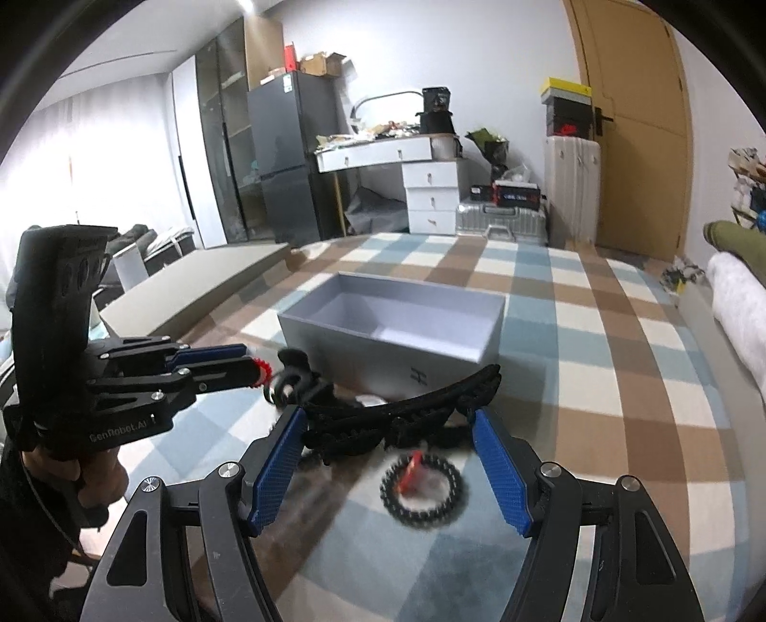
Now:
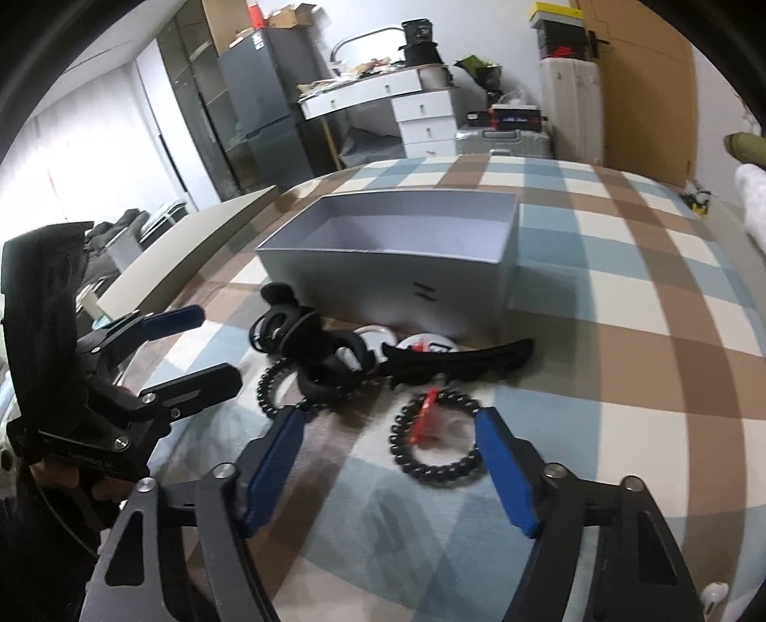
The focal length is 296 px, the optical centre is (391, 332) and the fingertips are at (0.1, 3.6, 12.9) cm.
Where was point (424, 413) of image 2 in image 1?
[410, 469]
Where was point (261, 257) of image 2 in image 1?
[280, 322]
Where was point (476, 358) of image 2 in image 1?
[454, 429]
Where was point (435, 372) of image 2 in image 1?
[420, 439]
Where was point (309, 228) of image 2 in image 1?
[322, 301]
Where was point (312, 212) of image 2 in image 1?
[326, 287]
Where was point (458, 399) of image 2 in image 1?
[437, 462]
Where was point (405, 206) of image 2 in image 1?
[408, 295]
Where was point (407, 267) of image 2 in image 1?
[407, 356]
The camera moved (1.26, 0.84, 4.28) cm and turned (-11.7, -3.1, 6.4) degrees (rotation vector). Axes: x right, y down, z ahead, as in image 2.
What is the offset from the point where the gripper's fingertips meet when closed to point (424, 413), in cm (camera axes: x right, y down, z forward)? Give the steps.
Match in image 1: (410, 469)
Lens distortion: too large to triangulate
Depth by eye ≈ 13.5 cm
Right of the camera = (x − centre x) × depth ÷ focal length = (424 − 391) × 13.5 ÷ 296 = 1.5 cm
Down from the camera = (y − centre y) × depth ÷ focal length = (413 − 332) × 13.5 ÷ 296 = 3.7 cm
From the fingertips = (right, down, depth) − fingertips = (1.5, 3.7, 13.5) − (0.1, 3.6, 12.9) = (1.4, 0.1, 0.6) cm
Is that point where the fingertips would close? maybe
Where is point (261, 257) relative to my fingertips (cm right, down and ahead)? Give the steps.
Match in image 1: (280, 322)
Lens distortion: too large to triangulate
Depth by eye ≈ 20.8 cm
Right of the camera ≈ -10.1 cm
Down from the camera ≈ -5.8 cm
From the fingertips = (right, down, depth) − fingertips = (-10.1, -5.8, 20.8) − (0.1, 3.6, 12.9) = (-10.2, -9.4, 7.9) cm
Is that point where the fingertips would close? no
